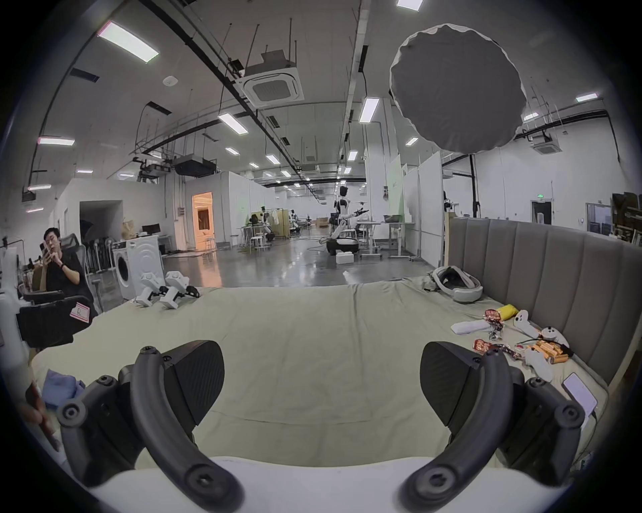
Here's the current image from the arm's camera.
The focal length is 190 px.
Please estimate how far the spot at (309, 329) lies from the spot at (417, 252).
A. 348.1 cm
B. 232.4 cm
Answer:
A
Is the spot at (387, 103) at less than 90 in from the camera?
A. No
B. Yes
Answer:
A
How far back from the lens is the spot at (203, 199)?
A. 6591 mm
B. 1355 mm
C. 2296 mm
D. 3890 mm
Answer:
A
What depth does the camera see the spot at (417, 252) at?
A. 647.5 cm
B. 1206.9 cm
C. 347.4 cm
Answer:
C
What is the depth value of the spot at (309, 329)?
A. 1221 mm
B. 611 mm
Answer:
B
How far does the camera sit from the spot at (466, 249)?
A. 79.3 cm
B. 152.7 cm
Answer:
A
